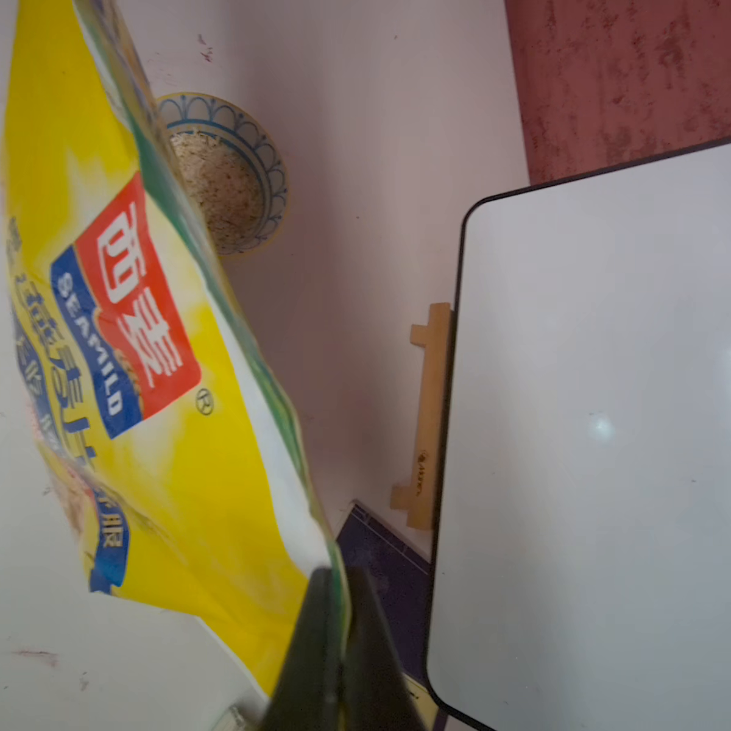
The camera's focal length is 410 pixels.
* **the small wooden stand at (413, 496) left-right relation to gripper:** right
* **the part-filled breakfast bowl at (230, 161) lateral position vs fingertips (meters; positive means right):** -0.09
* **required vertical end effector shift to the part-filled breakfast bowl at (230, 161), wrist frame (meters; count down as positive):** -0.07
